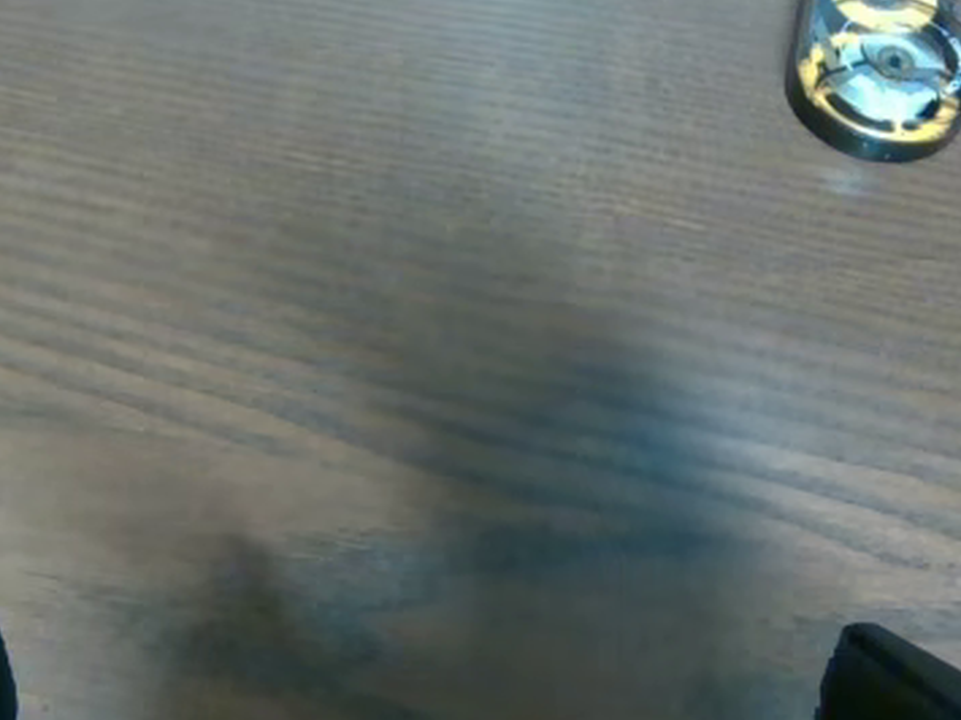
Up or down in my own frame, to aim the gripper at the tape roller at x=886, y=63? Up.
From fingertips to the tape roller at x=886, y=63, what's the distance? About 210 millimetres.
